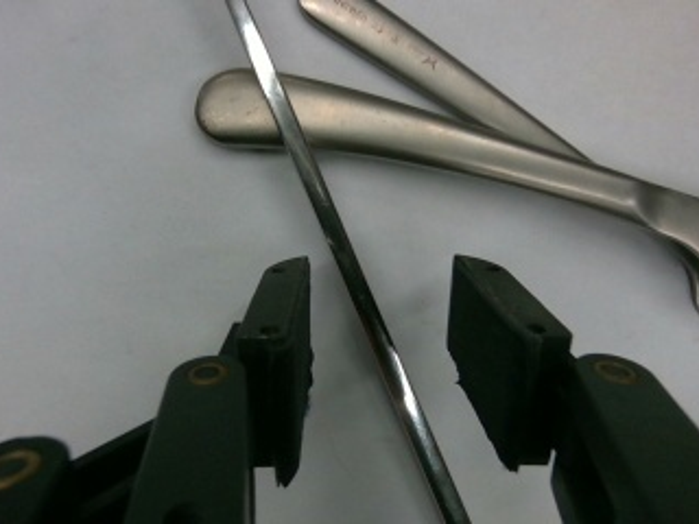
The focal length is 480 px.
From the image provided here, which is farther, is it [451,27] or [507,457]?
[451,27]

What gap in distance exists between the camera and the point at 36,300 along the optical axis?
109 millimetres

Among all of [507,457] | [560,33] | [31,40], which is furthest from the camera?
[560,33]

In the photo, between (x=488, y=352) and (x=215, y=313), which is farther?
(x=215, y=313)

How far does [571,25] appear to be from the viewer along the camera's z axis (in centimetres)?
12.8

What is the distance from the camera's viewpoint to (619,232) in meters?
0.13

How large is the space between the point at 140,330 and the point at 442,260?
0.08 metres

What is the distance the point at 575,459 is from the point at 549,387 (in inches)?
0.41

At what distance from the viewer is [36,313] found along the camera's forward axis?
109 mm

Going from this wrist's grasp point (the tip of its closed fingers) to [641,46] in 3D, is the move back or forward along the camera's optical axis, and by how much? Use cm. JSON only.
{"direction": "forward", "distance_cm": 1.8}

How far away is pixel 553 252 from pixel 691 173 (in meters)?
0.05

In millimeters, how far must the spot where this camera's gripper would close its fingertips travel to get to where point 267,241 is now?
31

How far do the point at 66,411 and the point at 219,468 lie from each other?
8.3cm

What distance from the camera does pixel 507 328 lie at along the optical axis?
0.246ft

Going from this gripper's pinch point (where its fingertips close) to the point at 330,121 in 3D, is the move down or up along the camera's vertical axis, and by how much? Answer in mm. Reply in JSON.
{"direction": "up", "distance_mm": 42}

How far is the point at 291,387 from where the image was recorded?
0.229 ft

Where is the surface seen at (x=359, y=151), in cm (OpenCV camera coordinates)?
(0.2, -2.7, 11.6)

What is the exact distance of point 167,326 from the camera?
0.11 meters

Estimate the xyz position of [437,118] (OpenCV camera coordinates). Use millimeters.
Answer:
(22, -35, 117)

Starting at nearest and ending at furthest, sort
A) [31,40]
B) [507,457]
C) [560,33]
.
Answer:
[507,457] → [31,40] → [560,33]

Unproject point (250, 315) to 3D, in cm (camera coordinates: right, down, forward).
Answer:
(-1.6, 0.8, 7.5)

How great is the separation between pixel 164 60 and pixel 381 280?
0.246 ft

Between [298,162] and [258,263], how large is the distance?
0.03 m

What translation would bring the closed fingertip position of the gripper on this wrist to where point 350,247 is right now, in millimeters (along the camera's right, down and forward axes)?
(-8, -11, 5)

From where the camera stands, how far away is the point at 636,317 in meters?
0.13

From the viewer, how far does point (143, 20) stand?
111 millimetres
